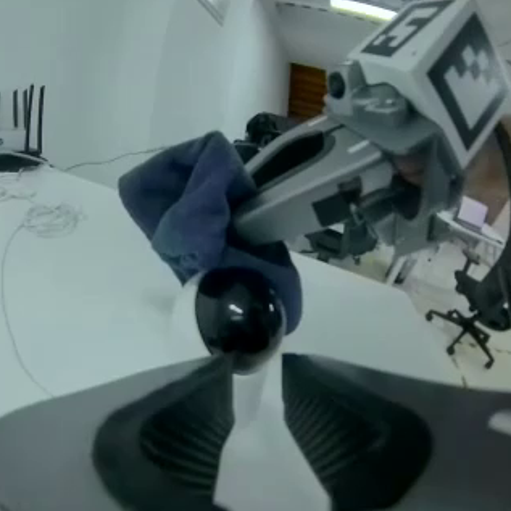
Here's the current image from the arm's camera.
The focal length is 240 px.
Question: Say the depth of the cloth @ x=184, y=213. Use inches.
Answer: 4.2 in

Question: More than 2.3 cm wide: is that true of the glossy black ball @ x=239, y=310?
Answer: Yes

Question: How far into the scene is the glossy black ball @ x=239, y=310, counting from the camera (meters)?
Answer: 0.115 m

